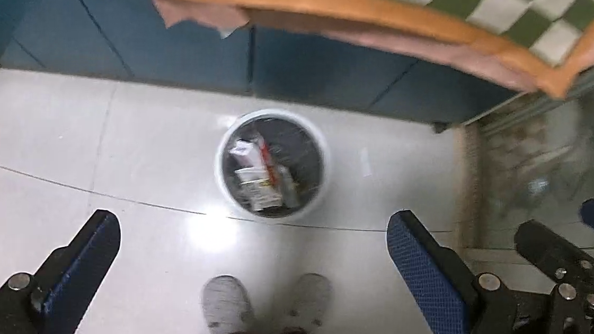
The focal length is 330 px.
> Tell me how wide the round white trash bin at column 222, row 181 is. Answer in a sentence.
It's about 0.229 metres across.
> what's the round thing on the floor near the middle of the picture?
a trash bin with some trash in it
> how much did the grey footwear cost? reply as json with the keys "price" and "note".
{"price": null, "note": "can't tell the price from the photo"}
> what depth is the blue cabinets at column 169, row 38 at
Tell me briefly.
Depth: 0.610 metres.
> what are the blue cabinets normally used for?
they're normally used for storing things out of the way.
